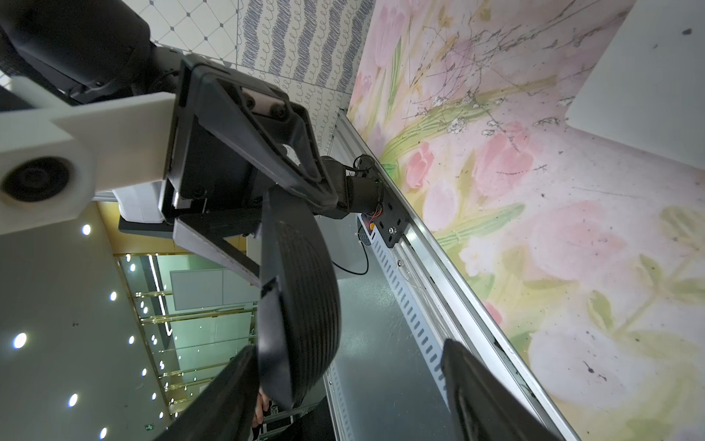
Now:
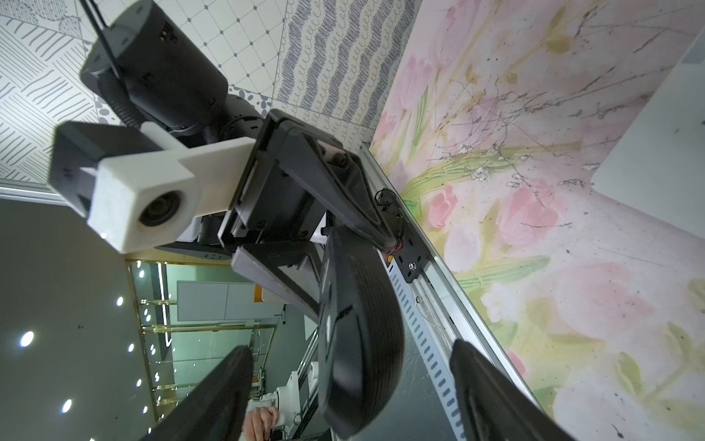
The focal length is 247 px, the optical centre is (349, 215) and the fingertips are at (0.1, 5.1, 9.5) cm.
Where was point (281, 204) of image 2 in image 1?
[221, 169]
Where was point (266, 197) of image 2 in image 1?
[195, 161]
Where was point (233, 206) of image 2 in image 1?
[166, 175]
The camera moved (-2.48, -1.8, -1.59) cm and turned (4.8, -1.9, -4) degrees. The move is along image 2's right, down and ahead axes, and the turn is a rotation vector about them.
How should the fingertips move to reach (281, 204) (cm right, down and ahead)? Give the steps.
In image 1: (221, 169)
Lens distortion: small
Without the rotation = (221, 169) rotated by (-4.8, 1.9, 4) degrees = (236, 182)
Disparity in x = 236 - 281 = -45 px
Pixels from centre = 236 - 349 = -113 px
Depth = (focal length · move right - pixels from centre · move ahead) / disparity = (247 · (-2.48) - (-113) · (-1.59)) / (-45) = (-612.56 - 179.67) / (-45) = -792.23 / (-45) = 17.6 cm
Right of the camera = (x - centre x) · depth / focal length = (281 - 349) · 17.6 / 247 = -4.8 cm
Down from the camera = (y - centre y) · depth / focal length = (204 - 215) · 17.6 / 247 = -0.8 cm
Offset = (right, down, depth) - fingertips = (-4.8, -0.8, 17.6) - (0.1, 5.1, 9.5) = (-4.9, -5.9, 8.1) cm
Between the fingers? no
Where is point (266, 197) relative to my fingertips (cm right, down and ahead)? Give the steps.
In image 1: (195, 161)
Lens distortion: small
Without the rotation = (195, 161) rotated by (-4.8, 1.9, 4) degrees = (212, 173)
Disparity in x = 212 - 266 = -54 px
Pixels from centre = 212 - 349 = -137 px
Depth = (focal length · move right - pixels from centre · move ahead) / disparity = (247 · (-2.48) - (-137) · (-1.59)) / (-54) = (-612.56 - 217.83) / (-54) = -830.39 / (-54) = 15.4 cm
Right of the camera = (x - centre x) · depth / focal length = (266 - 349) · 15.4 / 247 = -5.2 cm
Down from the camera = (y - centre y) · depth / focal length = (197 - 215) · 15.4 / 247 = -1.1 cm
Offset = (right, down, depth) - fingertips = (-5.2, -1.1, 15.4) - (0.1, 5.1, 9.5) = (-5.3, -6.2, 5.9) cm
Between the fingers? no
